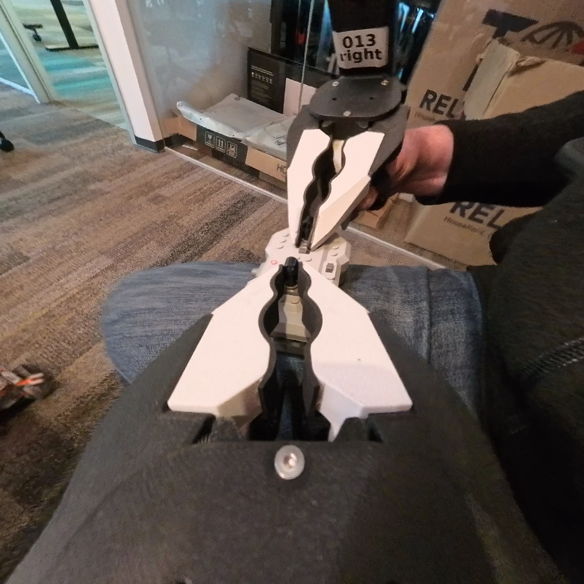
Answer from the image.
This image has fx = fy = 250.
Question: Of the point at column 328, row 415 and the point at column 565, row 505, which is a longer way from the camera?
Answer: the point at column 565, row 505

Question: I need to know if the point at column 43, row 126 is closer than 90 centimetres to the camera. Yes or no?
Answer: no

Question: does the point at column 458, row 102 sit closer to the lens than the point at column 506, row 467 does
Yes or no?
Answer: no

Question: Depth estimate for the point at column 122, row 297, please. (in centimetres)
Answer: 20.1 centimetres

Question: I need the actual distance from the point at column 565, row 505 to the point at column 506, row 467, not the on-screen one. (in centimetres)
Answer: 2.5 centimetres

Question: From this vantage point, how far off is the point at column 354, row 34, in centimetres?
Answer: 17.7 centimetres

